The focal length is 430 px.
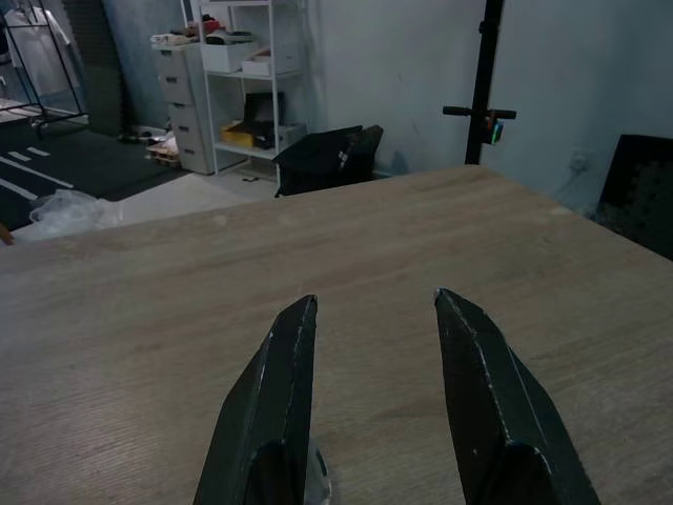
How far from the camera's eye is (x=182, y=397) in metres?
0.309

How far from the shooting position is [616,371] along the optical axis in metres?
0.329

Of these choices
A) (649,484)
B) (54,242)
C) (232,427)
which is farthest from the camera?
(54,242)

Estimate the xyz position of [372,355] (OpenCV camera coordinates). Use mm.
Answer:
(22, 81, 344)

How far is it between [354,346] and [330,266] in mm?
120

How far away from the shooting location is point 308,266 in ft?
1.482

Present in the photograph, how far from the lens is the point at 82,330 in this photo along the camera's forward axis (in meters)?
0.369

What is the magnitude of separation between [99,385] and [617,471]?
0.353m

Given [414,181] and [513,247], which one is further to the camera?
[414,181]

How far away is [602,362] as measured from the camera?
0.337 metres

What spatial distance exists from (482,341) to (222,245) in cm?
43.8

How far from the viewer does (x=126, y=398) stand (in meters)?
0.308

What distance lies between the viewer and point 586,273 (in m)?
0.442

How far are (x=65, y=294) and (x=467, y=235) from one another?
43.0 centimetres

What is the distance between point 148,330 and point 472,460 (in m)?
0.352

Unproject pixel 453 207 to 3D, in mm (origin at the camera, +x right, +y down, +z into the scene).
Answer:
(144, -60, 571)

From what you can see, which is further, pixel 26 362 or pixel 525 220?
pixel 525 220

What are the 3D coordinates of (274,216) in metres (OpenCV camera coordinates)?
(-0.088, -0.047, 0.549)

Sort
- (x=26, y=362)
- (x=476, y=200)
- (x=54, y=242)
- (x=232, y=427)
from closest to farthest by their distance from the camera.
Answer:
(x=232, y=427) < (x=26, y=362) < (x=54, y=242) < (x=476, y=200)

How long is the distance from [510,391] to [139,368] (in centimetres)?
32.6

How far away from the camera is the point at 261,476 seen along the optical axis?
64 millimetres

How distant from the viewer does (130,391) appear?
313mm

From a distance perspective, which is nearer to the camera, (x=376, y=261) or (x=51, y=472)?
(x=51, y=472)
